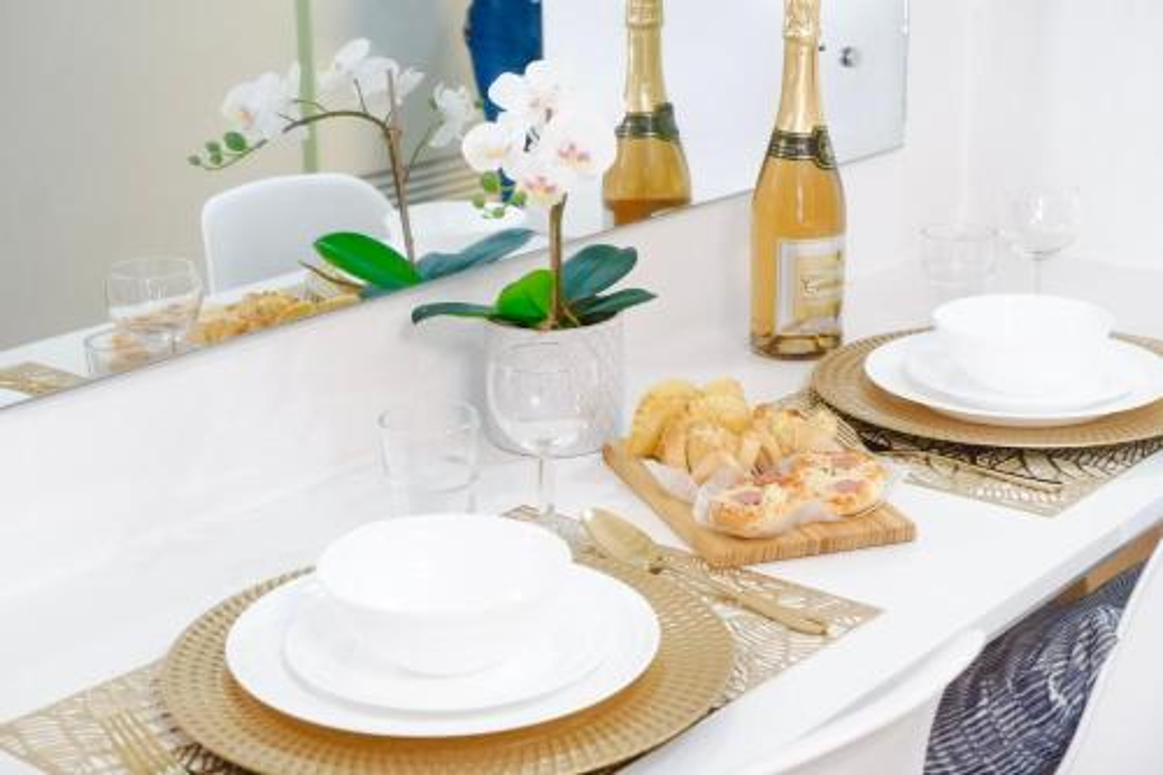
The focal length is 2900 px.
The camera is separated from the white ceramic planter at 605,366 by 227.5 centimetres.
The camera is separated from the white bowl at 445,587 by 188.0 centimetres.
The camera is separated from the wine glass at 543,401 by 208.0 centimetres.
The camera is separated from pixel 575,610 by 186.7 centimetres.
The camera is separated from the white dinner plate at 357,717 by 175.5 centimetres.
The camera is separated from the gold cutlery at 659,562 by 204.7 centimetres.
